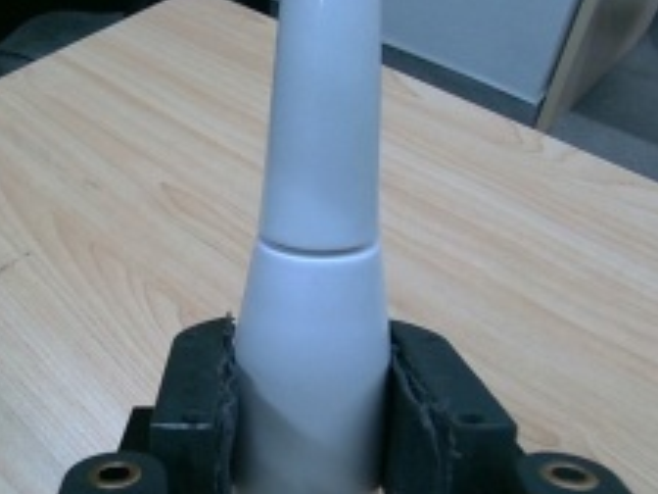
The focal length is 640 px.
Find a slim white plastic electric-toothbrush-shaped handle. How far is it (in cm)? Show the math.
Location: (312, 421)
Endpoints: (236, 331), (389, 333)
Apparent size = sqrt((389 - 236)^2 + (333 - 331)^2) = 153 px
Real size ≈ 2.1 cm
Depth = focal length * real size / apparent size = 640 * 2.1 / 153 = 8.8 cm
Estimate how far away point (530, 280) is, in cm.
30.2
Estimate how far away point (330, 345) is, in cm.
8.5
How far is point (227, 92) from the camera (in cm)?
40.2
